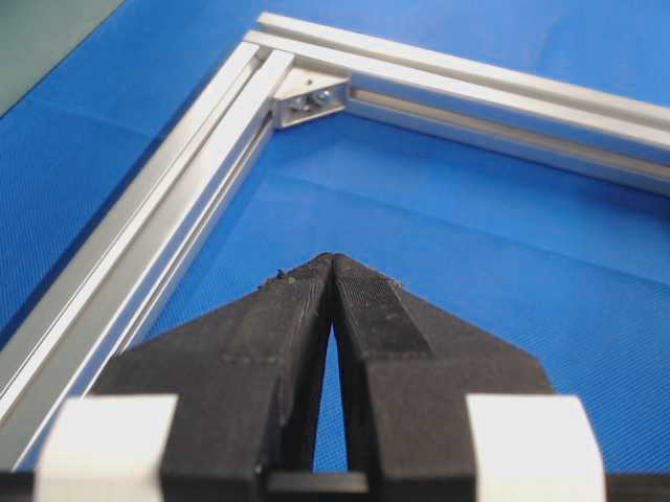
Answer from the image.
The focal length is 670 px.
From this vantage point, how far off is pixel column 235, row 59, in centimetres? Approx. 35.3 centimetres
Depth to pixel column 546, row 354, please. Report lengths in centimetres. Approx. 26.2 centimetres
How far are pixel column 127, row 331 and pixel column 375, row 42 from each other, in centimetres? Approx. 20.4 centimetres
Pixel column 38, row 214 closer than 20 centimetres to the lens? No
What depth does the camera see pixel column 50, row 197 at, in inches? Approx. 12.5 inches
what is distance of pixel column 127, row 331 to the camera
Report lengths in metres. Approx. 0.256 metres
